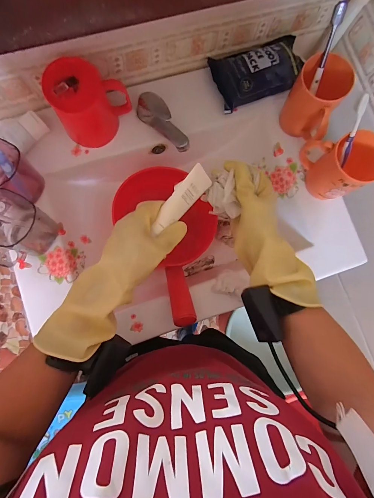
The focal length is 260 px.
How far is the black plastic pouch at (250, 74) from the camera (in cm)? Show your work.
Endpoints: (216, 86), (300, 58)
Physical size ≈ 16.7 cm
Size in pixels = √((300 - 216)² + (86 - 58)²) = 89 px
Depth = focal length × physical size / size in pixels = 260 × 16.7 / 89 = 48.8 cm
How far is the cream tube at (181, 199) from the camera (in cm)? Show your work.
Endpoints: (205, 172), (151, 230)
Physical size ≈ 11.3 cm
Size in pixels = √((205 - 151)² + (230 - 172)²) = 79 px
Depth = focal length × physical size / size in pixels = 260 × 11.3 / 79 = 37.2 cm
